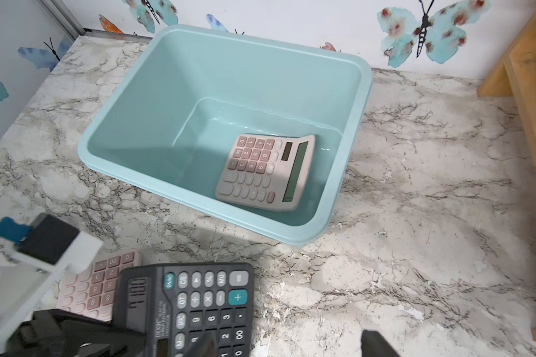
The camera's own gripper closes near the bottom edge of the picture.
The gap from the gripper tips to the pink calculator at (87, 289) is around 14.6 in.
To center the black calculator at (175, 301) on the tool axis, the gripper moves 4.5 in left and 4.2 in down.
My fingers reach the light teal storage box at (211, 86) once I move 4.6 in left, 3.3 in up and 14.2 in forward.
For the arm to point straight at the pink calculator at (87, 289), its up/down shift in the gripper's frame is 6.1 in down.
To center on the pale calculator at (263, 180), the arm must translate left.
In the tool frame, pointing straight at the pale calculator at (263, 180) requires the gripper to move down.
